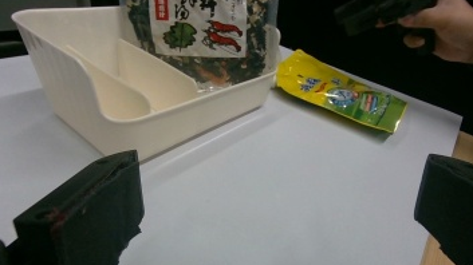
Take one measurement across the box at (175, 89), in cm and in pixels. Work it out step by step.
Actual size ≈ 23.2 cm
Edge pixels: (36, 71), (265, 101)
Size in pixels = √((265 - 36)² + (101 - 71)²) = 231 px
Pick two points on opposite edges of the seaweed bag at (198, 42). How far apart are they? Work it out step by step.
Actual size ≈ 15.3 cm
Edge pixels: (130, 42), (271, 42)
Size in pixels = 271 - 130 = 141 px
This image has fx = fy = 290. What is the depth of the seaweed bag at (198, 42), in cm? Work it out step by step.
Depth = focal length × actual size / size in pixels = 290 × 15.3 / 141 = 31.5 cm
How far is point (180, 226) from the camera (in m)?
0.21
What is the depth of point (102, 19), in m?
0.29
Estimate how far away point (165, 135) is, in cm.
25.4
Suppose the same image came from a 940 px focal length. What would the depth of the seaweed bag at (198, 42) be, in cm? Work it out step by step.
Depth = focal length × actual size / size in pixels = 940 × 15.3 / 141 = 102.0 cm
